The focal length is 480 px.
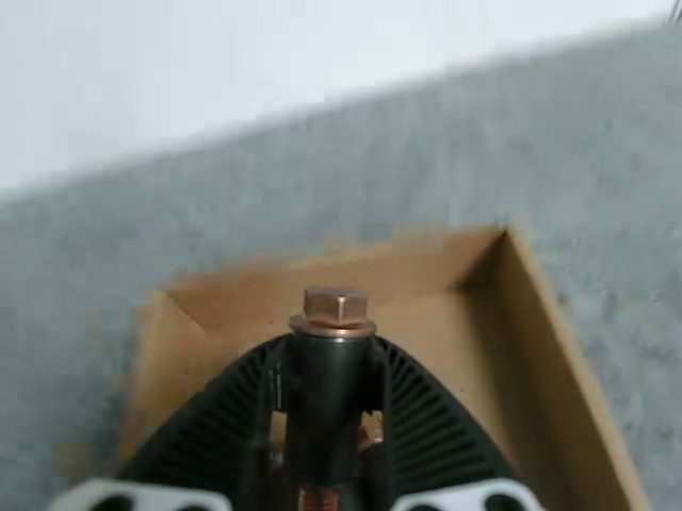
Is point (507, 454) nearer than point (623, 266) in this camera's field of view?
Yes

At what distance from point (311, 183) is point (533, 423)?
186mm

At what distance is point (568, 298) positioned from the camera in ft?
0.749

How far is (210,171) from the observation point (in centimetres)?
32.3

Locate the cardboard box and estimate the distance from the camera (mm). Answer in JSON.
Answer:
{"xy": [549, 351], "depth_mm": 186}

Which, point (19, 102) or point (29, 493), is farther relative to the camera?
point (19, 102)

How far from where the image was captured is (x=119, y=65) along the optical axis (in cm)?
27.6

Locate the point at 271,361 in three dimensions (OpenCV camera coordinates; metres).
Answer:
(-0.019, 0.024, 0.110)

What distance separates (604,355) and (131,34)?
0.290 meters

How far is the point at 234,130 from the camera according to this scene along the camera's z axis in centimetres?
32.6

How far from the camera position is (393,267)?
0.211 metres

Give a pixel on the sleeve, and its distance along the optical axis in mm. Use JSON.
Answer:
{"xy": [327, 393], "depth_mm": 111}

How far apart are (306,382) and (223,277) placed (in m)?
0.105

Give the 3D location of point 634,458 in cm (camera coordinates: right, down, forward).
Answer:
(10.6, 7.7, 18.2)

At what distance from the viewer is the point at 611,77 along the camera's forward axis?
0.336m

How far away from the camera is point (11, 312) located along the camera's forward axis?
265mm

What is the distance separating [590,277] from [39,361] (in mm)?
276

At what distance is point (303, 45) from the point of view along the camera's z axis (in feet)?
0.973
